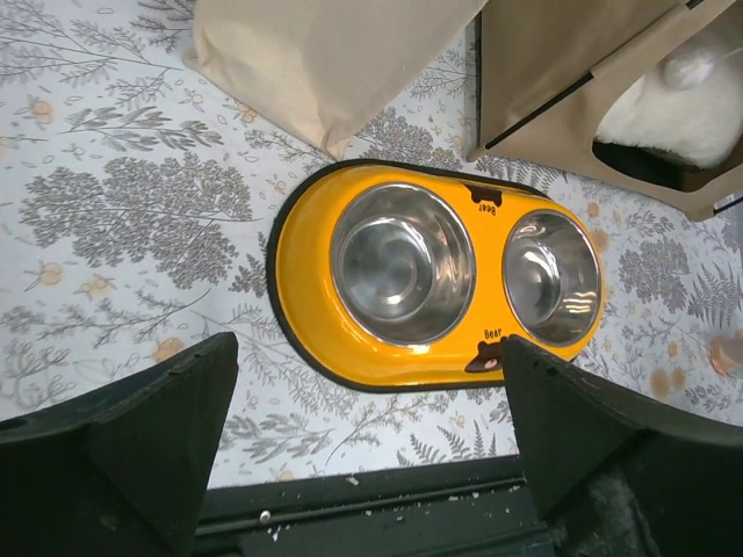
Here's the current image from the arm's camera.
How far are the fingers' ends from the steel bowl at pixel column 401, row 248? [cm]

About 28.0 centimetres

